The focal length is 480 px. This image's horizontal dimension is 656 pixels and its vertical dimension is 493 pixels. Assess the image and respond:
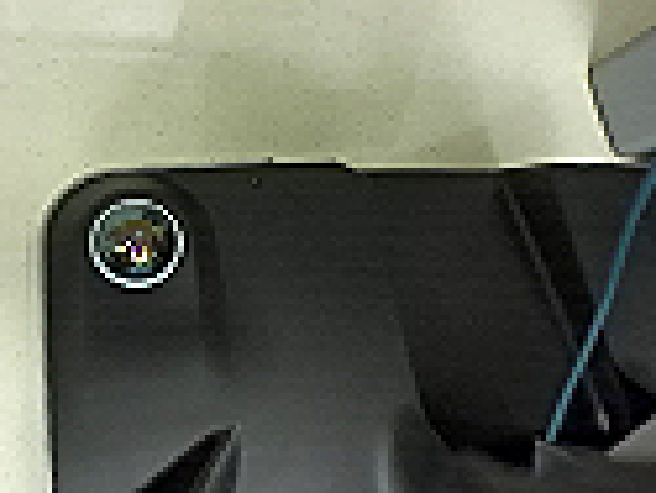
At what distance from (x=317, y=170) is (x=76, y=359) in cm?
19.8

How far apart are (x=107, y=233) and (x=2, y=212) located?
33.8 cm

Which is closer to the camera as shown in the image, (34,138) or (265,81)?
(34,138)

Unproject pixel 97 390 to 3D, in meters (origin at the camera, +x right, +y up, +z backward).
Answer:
(-0.131, -0.082, -0.266)

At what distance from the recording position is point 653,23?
106.3 cm

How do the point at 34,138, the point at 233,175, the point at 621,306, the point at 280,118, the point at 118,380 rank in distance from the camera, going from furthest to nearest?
the point at 280,118 > the point at 34,138 > the point at 621,306 > the point at 233,175 > the point at 118,380

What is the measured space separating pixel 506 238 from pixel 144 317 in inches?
12.98

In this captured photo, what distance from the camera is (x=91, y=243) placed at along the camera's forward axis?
0.273 m

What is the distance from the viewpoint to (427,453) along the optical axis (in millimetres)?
307

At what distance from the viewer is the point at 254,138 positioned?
0.655 m

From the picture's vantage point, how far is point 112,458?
0.262 m

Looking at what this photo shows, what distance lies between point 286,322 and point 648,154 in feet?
2.906

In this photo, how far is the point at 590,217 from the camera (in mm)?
446

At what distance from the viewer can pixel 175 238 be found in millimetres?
289

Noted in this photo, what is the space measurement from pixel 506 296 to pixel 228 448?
0.361 m

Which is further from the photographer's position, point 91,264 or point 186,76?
point 186,76

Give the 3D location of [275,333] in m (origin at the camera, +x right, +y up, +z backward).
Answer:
(-0.034, -0.056, -0.307)

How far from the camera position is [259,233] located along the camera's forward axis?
32.0 centimetres

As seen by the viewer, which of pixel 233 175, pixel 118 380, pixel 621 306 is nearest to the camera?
pixel 118 380

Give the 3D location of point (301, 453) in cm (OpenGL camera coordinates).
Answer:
(-1.6, -12.7, -29.1)

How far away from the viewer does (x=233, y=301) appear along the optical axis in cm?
30.3

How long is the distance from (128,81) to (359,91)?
0.333m

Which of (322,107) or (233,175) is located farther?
(322,107)
